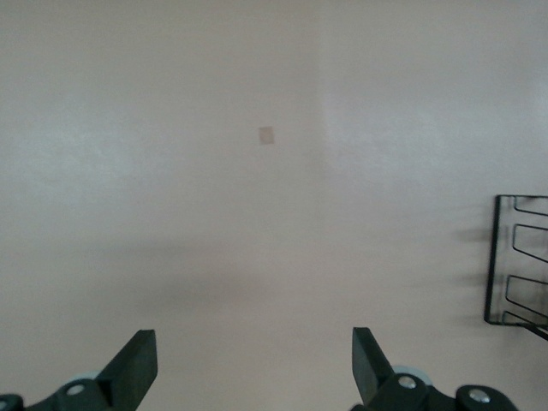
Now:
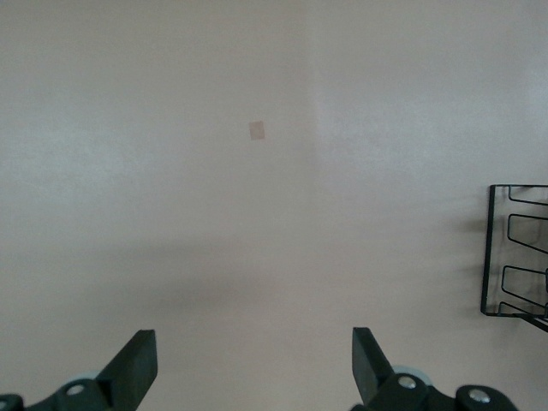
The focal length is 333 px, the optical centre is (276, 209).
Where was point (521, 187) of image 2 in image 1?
[526, 197]
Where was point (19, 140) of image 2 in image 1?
[29, 140]
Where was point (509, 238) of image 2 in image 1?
[514, 248]
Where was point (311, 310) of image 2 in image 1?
[315, 315]
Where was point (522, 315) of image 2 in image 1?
[525, 324]
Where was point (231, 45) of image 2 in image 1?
[243, 50]
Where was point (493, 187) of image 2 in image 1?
[499, 197]
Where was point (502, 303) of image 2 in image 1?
[505, 312]
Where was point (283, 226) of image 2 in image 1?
[290, 231]
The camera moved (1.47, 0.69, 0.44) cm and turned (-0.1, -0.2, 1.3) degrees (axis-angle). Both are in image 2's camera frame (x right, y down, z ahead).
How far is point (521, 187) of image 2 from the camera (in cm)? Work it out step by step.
In image 1: (526, 197)
Lens distortion: small
With the camera's turn undone = (526, 197) rotated by (0.1, 0.2, -1.3) degrees = (527, 191)
Parallax in x = 527 - 521 = 6 px, too small to triangulate
Estimated depth: about 55.4 cm
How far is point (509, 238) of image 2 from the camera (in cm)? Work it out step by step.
In image 1: (514, 248)
Lens distortion: small
With the camera's turn undone = (514, 248) rotated by (0.1, 0.2, -1.3) degrees = (517, 242)
Parallax in x = 517 - 509 = 8 px, too small to triangulate
Estimated depth: about 56.0 cm
